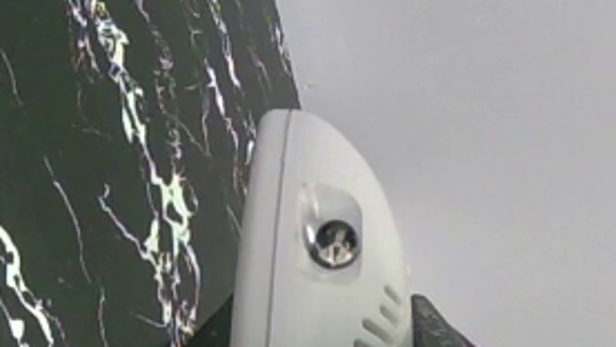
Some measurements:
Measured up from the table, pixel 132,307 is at 0 cm.
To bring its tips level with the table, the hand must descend 15 cm.
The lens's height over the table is 19 cm.
